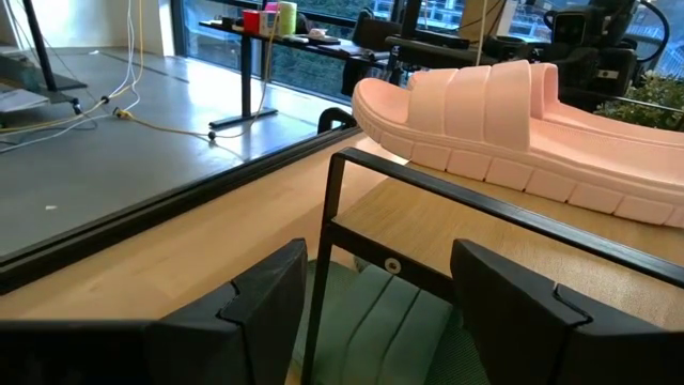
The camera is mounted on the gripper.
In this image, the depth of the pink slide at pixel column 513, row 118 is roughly 19.2 cm.
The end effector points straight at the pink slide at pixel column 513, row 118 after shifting 8.4 cm right and 3.0 cm up.
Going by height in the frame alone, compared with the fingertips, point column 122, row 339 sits lower.
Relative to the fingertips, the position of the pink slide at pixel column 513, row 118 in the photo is higher.
